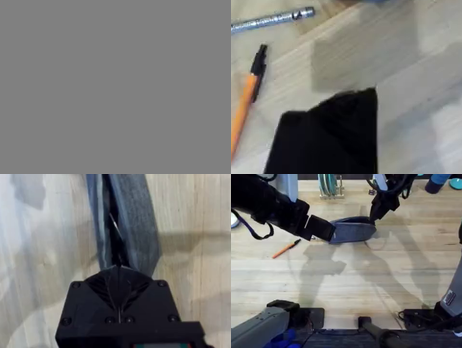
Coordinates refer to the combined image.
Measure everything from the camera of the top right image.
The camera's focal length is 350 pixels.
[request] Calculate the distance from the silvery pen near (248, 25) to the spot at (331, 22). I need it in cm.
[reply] ~8.9 cm.
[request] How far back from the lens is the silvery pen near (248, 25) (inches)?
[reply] ~15.1 in.
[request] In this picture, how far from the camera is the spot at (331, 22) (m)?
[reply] ~0.388 m.
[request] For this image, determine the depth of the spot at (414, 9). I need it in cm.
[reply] ~38.7 cm.
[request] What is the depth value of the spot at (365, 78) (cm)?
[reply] ~40.1 cm.
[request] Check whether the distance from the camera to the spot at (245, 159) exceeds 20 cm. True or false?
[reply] True.
